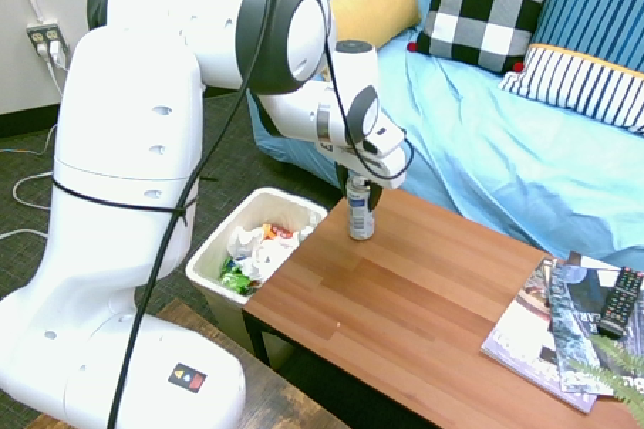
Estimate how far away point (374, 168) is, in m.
1.012
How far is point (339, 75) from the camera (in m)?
0.863
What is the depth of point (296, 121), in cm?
86.5
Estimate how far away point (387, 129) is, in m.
0.973
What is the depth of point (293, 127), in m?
0.872
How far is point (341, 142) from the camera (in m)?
0.873
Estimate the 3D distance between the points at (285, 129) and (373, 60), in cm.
17.8
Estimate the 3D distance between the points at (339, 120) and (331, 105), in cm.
2.4
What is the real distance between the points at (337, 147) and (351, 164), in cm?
4.2
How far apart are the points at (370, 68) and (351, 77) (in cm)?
4.6
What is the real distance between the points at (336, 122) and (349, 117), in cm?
2.2
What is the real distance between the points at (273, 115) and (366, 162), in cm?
22.3
